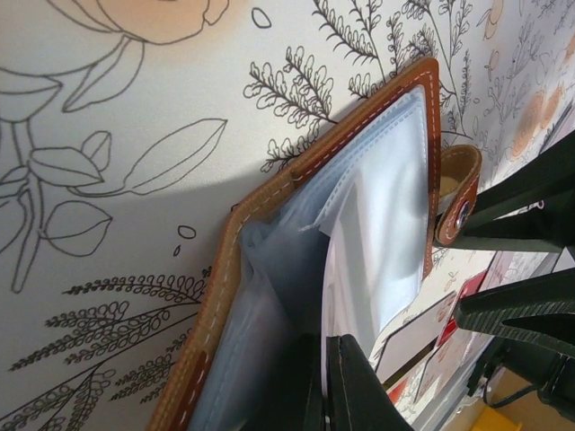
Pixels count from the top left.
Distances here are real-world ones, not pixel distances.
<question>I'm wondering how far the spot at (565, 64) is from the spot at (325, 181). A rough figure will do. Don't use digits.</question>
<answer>Eight inches.</answer>
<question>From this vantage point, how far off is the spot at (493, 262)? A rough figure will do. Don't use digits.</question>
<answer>Eleven inches.</answer>
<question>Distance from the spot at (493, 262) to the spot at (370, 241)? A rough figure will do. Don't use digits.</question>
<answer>Nine inches.</answer>
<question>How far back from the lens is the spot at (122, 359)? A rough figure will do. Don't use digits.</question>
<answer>Three inches.</answer>
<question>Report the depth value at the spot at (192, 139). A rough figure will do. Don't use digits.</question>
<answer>Three inches.</answer>
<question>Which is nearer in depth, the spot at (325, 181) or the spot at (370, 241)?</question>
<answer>The spot at (325, 181).</answer>
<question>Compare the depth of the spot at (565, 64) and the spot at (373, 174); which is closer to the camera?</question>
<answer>The spot at (373, 174).</answer>
